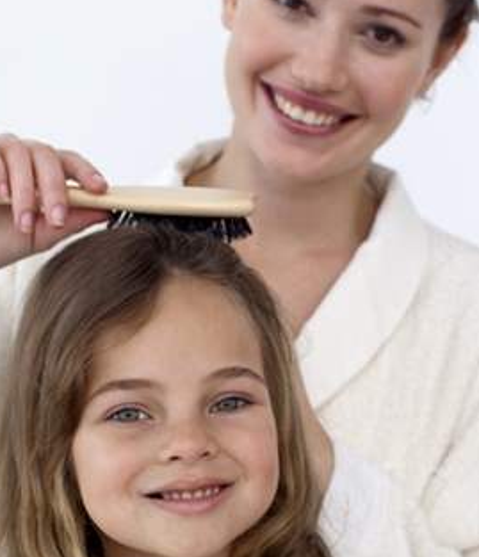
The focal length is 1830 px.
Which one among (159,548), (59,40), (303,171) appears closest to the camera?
(159,548)

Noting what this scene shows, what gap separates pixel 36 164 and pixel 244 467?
0.21m

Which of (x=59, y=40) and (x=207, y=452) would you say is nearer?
(x=207, y=452)

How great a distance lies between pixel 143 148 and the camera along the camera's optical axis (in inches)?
71.1

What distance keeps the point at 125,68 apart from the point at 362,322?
0.57m

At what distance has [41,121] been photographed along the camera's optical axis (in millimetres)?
1792

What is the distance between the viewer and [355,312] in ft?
4.35

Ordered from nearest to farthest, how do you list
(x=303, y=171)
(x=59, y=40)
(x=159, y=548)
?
1. (x=159, y=548)
2. (x=303, y=171)
3. (x=59, y=40)

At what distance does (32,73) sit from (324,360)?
0.60 metres

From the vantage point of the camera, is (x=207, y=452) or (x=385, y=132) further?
(x=385, y=132)

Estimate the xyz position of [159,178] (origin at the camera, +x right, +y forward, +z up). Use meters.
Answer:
(-0.06, 1.38, 0.07)

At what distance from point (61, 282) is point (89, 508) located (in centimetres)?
15

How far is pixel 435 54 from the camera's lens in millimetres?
1357

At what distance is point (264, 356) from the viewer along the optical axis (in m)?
1.14

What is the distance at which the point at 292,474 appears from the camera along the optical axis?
3.78 ft

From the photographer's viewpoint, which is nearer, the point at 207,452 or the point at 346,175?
the point at 207,452

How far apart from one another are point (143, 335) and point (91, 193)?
0.32 ft

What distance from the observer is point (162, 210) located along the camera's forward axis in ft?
3.38

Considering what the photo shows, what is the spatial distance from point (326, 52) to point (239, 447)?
33 cm

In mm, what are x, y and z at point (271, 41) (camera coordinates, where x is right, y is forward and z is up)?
(22, 1271, 163)

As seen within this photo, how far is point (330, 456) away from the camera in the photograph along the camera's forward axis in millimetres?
1190

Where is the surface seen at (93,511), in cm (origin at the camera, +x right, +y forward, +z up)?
(-9, 106, -14)

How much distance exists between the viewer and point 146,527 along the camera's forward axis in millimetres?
1041
